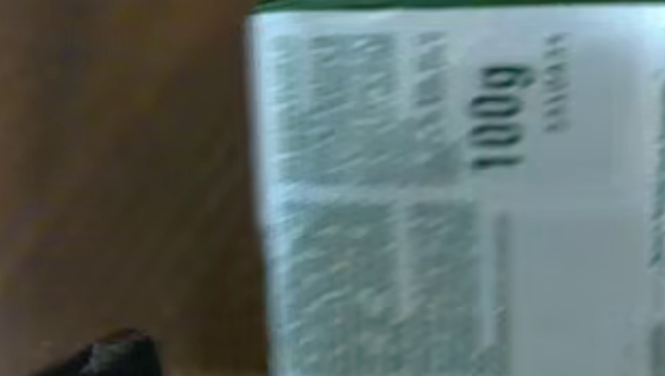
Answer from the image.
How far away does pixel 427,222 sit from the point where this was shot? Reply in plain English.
The distance from the camera to pixel 427,222 is 7.0cm.
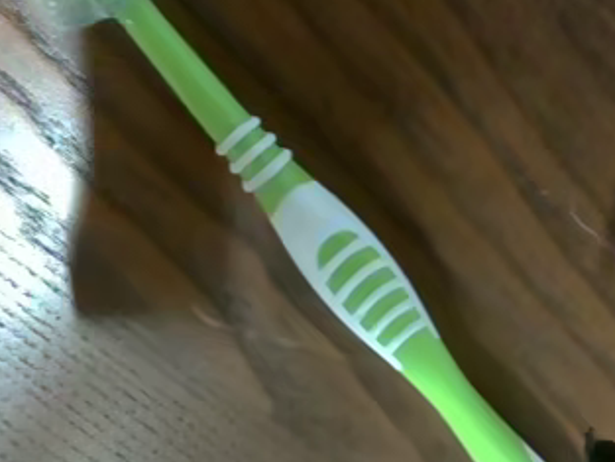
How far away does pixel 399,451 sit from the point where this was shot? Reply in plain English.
The distance from the camera to pixel 399,451 is 14.0cm.
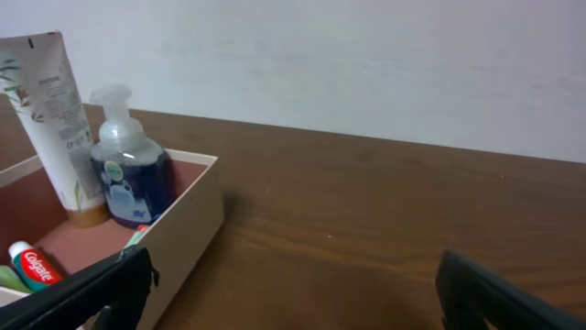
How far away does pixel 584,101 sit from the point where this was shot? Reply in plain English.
The distance from the camera to pixel 584,101 is 48.3cm.
